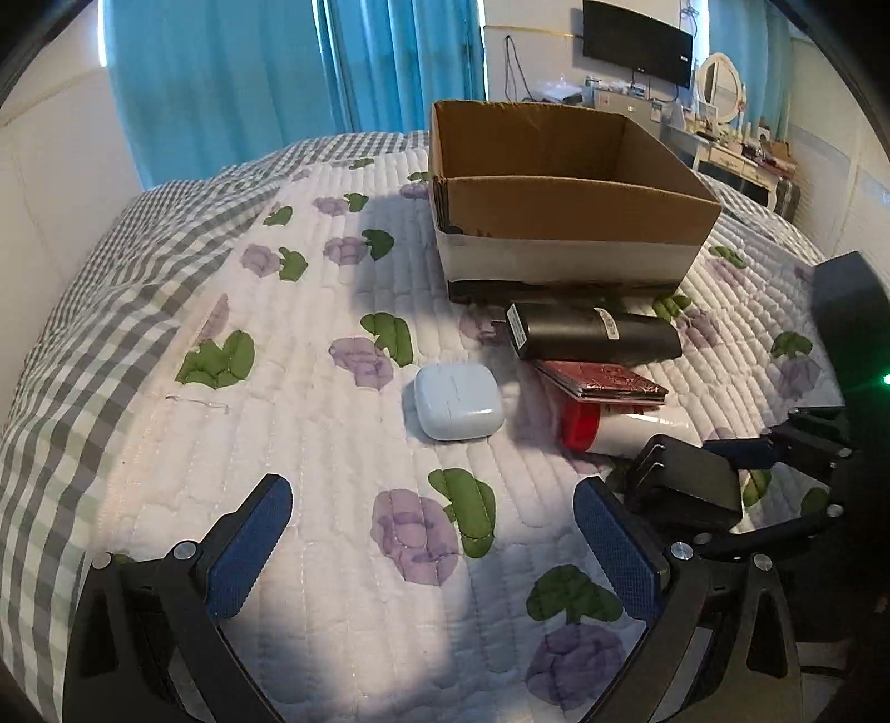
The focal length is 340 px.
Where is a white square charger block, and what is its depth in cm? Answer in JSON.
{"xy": [459, 397], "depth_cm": 18.7}
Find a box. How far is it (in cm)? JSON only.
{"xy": [548, 199], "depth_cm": 17.4}
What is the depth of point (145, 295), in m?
0.135
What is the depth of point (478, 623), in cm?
11.3
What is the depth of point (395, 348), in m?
0.226
